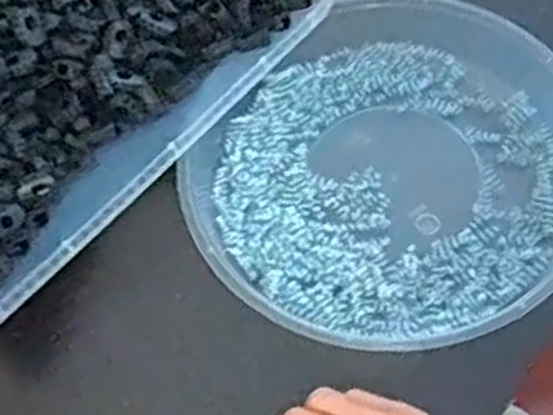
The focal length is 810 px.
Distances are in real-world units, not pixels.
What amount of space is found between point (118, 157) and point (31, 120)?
0.163 feet

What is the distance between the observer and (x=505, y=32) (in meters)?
0.495

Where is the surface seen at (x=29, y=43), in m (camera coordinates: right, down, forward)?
(-0.137, -0.094, 0.486)

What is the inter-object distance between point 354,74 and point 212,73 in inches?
3.67

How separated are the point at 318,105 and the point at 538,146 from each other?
0.141 meters

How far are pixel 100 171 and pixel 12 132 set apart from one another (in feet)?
0.163

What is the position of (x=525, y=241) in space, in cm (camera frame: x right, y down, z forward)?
(14.2, 2.0, 45.0)

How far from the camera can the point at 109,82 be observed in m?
0.484

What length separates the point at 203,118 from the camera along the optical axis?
0.477 meters

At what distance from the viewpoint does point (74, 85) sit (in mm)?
482

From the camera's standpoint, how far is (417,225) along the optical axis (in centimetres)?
47.3

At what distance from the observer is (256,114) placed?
517mm

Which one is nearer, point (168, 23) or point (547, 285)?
point (547, 285)

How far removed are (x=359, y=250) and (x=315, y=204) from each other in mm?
40

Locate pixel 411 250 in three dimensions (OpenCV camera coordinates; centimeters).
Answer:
(7.8, 2.4, 45.8)

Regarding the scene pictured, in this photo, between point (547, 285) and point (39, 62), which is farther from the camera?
point (39, 62)

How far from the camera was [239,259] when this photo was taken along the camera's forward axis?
0.465m

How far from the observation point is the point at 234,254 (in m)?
0.466

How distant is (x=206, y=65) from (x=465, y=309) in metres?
0.212

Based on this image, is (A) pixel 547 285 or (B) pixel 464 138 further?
(B) pixel 464 138

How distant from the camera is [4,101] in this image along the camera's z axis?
0.474m
